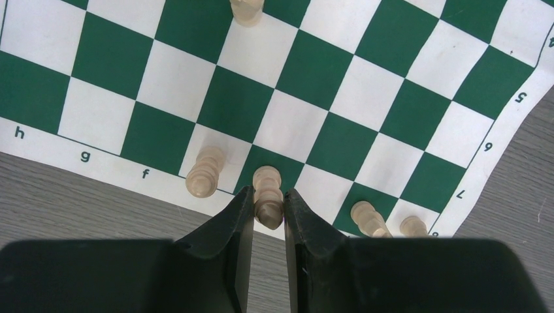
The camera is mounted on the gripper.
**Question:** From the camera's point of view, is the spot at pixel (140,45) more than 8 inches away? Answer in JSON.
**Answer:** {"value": false}

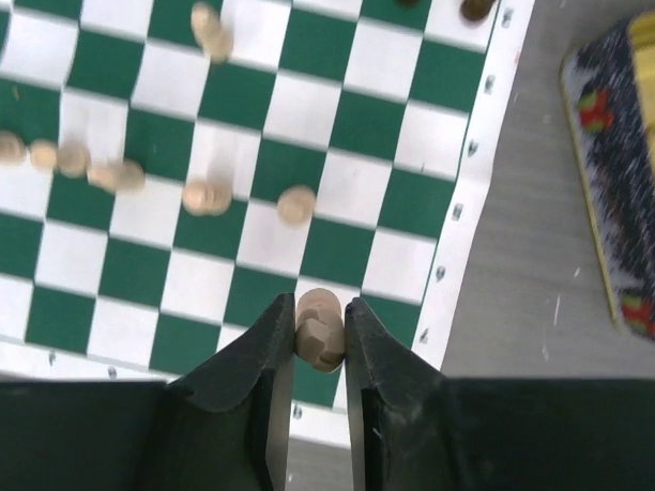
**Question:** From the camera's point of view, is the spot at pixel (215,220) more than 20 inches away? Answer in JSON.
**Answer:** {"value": false}

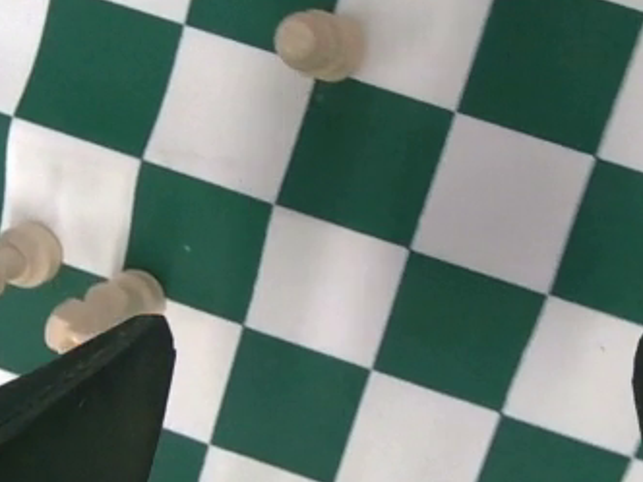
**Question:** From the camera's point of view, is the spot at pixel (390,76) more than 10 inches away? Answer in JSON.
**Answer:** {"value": false}

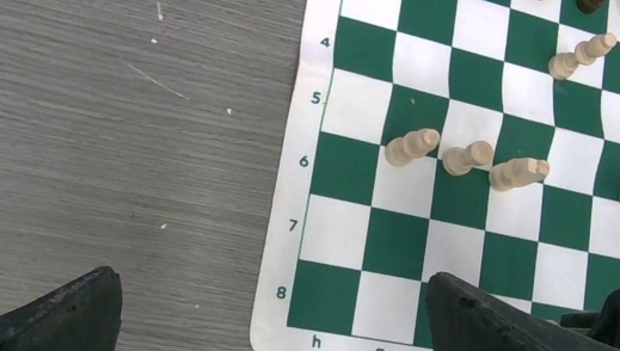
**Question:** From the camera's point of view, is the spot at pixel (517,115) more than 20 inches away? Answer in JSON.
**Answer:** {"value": false}

